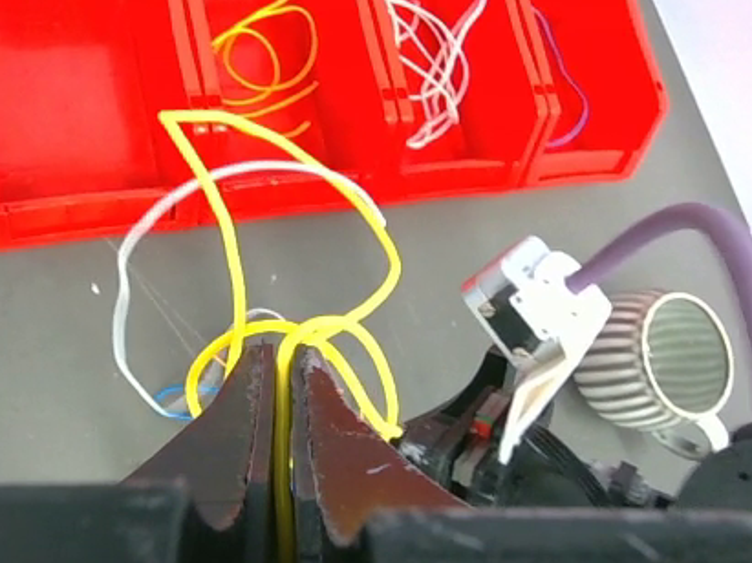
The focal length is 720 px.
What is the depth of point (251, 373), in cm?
12.4
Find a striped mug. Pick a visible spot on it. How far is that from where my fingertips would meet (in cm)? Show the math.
Where the fingertips would meet: pixel (284, 363), depth ≈ 14.9 cm
Striped mug: pixel (655, 375), depth ≈ 51.4 cm
Ahead = object depth − fingertip depth = 51.4 − 14.9 = 36.5 cm
Right of the fingertips ≈ 27.1 cm
Down from the fingertips ≈ 5.6 cm
Total distance = √(ahead² + right² + down²) = √(36.5² + 27.1² + 5.6²) = 45.8 cm
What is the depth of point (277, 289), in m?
0.47
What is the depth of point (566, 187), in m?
0.58
